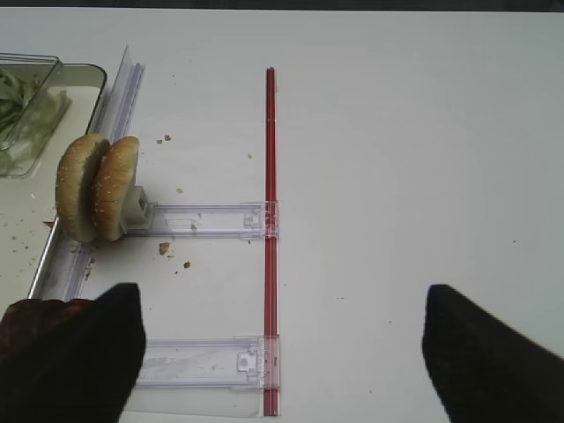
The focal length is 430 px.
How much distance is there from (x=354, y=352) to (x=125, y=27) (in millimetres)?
513

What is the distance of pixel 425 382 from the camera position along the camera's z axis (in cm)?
32.4

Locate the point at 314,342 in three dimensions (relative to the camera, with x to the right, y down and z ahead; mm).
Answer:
(23, 114, 340)

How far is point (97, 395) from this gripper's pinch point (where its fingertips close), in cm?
4.9

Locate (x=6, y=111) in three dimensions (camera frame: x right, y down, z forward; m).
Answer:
(-0.293, -0.092, 0.458)

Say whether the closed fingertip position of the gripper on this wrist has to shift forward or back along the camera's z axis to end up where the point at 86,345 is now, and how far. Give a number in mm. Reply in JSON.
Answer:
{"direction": "back", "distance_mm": 30}

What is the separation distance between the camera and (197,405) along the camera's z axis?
310mm

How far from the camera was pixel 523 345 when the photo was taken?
0.280ft

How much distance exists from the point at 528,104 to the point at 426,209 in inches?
8.60

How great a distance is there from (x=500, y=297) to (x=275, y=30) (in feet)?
1.442

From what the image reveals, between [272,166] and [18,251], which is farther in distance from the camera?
[272,166]

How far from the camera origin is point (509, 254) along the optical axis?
393 millimetres

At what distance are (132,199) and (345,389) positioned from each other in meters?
0.226

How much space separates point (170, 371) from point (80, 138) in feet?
0.633

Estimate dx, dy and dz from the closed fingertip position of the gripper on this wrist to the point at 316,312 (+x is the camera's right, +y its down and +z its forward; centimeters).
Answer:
(2.7, 6.1, 23.5)

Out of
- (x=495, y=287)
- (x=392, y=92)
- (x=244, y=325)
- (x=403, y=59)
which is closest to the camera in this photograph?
(x=244, y=325)

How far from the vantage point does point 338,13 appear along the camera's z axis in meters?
0.630

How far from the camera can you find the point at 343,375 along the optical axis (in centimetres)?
32.5

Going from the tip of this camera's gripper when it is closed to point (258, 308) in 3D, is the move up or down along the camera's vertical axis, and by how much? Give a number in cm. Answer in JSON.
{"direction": "down", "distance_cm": 5.8}

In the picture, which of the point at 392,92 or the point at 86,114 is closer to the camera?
the point at 86,114

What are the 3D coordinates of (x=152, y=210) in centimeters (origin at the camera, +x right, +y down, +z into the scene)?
(-12.4, 1.1, 40.3)

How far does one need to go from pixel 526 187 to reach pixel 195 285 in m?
0.341

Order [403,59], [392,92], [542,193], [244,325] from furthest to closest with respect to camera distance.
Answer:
[403,59], [392,92], [542,193], [244,325]

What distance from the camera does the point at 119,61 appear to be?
21.52 inches

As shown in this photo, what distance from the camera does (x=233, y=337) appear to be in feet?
1.115

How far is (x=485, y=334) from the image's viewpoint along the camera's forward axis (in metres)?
0.089

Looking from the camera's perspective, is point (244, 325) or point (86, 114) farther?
point (86, 114)
